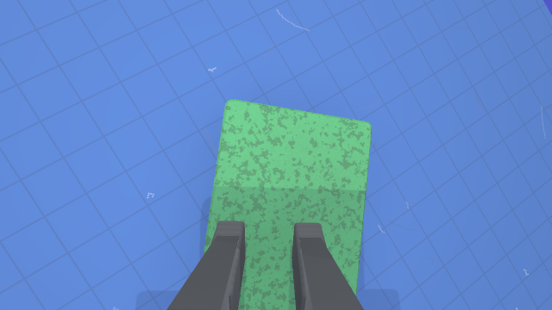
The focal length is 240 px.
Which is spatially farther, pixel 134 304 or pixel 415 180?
pixel 415 180

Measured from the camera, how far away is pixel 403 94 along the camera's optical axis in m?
0.143

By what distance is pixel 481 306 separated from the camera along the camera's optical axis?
14.3 cm

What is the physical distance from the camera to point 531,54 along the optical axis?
160 mm

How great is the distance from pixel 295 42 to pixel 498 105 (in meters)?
0.137

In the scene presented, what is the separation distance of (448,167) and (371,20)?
100 millimetres

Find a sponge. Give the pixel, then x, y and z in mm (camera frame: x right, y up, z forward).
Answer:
[287, 189], at (5, -14, 102)

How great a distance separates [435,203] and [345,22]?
119 mm

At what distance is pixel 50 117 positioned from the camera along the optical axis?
113 millimetres

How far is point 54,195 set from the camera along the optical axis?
0.365 feet

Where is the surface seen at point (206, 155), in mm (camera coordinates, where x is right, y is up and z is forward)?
(-36, 0, 123)

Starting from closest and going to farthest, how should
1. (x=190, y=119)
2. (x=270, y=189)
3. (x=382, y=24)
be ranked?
(x=270, y=189), (x=190, y=119), (x=382, y=24)

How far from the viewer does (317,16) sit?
0.451ft

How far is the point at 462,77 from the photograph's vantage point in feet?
0.495

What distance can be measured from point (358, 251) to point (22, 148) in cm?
15.9

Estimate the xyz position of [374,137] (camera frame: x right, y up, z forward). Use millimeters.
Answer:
(57, 10, 139)

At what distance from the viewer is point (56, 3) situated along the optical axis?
116 mm

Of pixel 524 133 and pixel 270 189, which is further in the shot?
pixel 524 133
